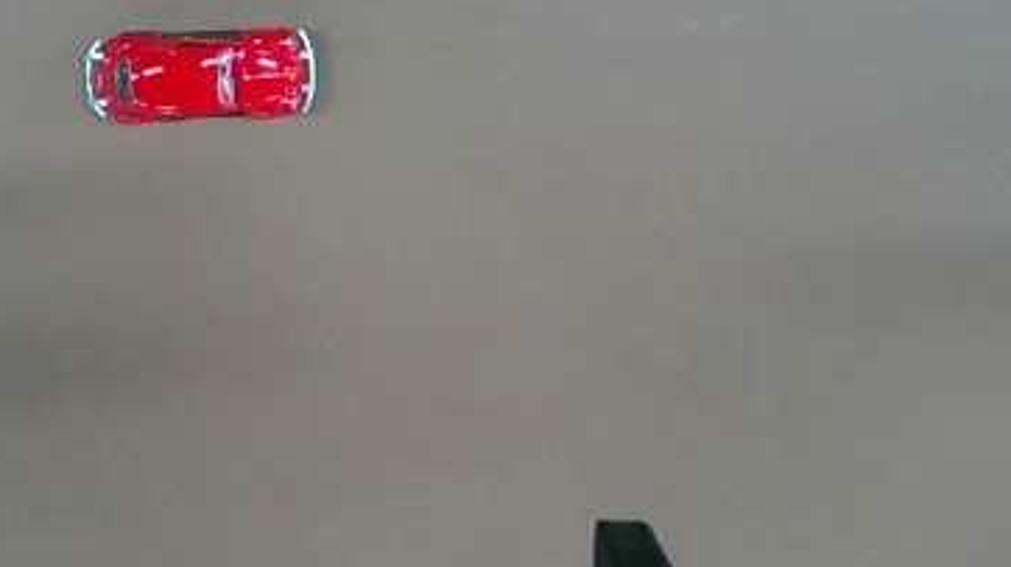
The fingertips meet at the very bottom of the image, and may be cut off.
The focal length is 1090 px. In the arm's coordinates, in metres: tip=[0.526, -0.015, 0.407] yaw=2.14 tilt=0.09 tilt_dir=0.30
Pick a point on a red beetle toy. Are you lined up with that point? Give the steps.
Red beetle toy: at (205, 79)
Where the gripper would land: (348, 120)
Error right in the picture ≈ -0.069 m
Error up in the picture ≈ 0.025 m
Picture right, in the arm's axes = (cos(yaw), sin(yaw)) = (cos(2.14), sin(2.14)) = (-0.539, 0.842)
Picture up, in the arm's axes = (-sin(yaw), cos(yaw)) = (-0.842, -0.539)
Move = error right * picture right + error up * picture up = -0.069 * (-0.539, 0.842) + 0.025 * (-0.842, -0.539) = (0.016, -0.072) m
Target = tip + move = (0.526, -0.015) + (0.016, -0.072) = (0.542, -0.087) m
Length of the move = sqrt(0.016^2 + (-0.072)^2) = 0.074 m
Lined up (within 0.02 m)? 0.074 >= 0.02, so no
